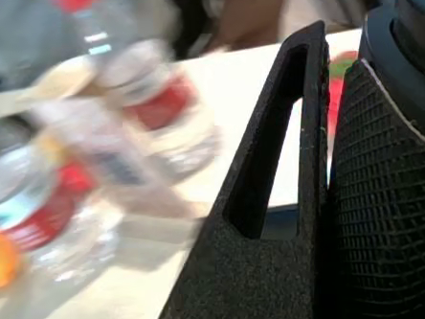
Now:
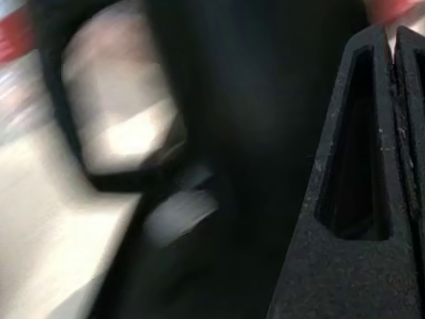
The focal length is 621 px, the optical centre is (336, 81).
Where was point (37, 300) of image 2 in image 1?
out of view
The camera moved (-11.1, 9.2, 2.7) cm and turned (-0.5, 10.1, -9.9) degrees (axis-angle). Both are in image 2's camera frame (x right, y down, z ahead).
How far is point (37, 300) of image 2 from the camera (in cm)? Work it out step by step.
Same point in image 1: out of view, so can't triangulate
Depth by eye ≈ 35.2 cm
